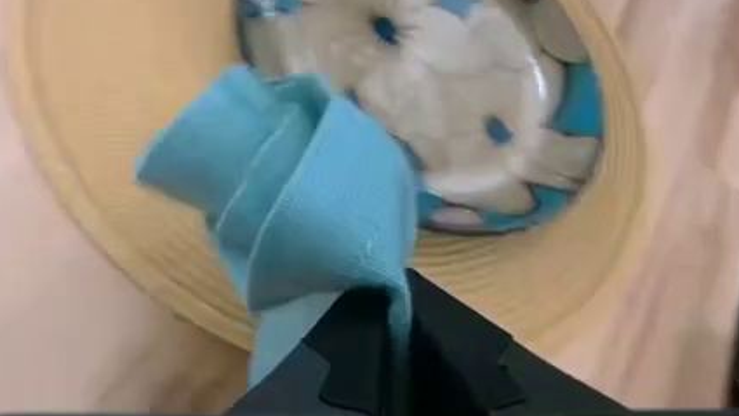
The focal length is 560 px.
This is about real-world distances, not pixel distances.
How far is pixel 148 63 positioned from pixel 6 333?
13.3 centimetres

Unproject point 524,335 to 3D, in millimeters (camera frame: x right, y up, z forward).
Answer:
(75, -62, 280)

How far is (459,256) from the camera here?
0.920ft

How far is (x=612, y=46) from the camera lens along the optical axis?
15.57 inches

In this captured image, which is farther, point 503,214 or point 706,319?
point 706,319

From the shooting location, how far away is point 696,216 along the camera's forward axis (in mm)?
363

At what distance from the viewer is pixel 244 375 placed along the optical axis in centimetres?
22.6

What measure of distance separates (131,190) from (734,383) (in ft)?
1.071

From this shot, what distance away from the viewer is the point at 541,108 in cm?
33.2

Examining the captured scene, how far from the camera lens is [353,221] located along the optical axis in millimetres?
92

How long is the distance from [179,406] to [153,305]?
0.041m

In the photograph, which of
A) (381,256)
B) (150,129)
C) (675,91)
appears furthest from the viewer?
(675,91)

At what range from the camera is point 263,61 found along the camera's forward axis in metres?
0.259

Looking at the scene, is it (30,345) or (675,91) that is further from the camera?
(675,91)

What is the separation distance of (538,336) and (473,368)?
0.231 metres

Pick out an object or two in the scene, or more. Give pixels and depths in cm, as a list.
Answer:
- cloth (303, 218): 9.1 cm

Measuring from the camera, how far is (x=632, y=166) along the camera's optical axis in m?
0.357

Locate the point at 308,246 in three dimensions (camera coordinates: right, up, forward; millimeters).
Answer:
(-10, -6, 92)
